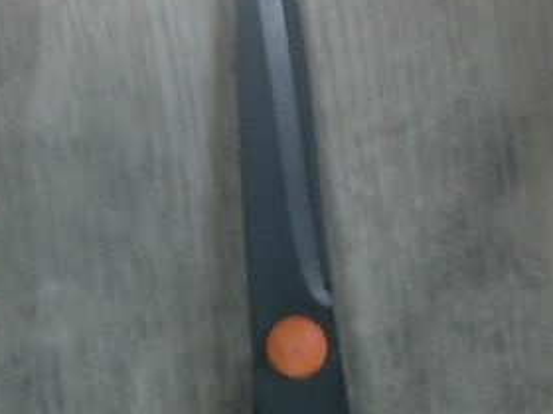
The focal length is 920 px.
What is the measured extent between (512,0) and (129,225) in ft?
0.25

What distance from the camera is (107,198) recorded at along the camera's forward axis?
0.15 metres

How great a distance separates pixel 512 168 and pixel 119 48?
0.07m

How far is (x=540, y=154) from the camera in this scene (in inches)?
6.46

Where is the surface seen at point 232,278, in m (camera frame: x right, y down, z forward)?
(-0.008, 0.012, 0.156)

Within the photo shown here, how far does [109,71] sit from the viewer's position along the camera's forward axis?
0.490 ft

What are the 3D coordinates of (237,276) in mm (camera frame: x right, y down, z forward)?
(-7, 12, 156)

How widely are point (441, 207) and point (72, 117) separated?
6.5 cm

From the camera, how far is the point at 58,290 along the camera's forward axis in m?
0.15

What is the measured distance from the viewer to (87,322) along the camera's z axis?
15.2cm

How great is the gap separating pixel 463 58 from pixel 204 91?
45mm

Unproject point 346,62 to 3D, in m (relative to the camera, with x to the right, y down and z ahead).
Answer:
(0.012, -0.025, 0.156)

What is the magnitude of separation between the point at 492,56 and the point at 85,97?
70mm

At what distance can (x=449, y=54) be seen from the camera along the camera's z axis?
0.522 ft

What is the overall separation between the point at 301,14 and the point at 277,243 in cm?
3.9

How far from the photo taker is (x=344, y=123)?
0.16m

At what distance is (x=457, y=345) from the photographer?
0.16 m

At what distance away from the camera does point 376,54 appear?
6.17 inches
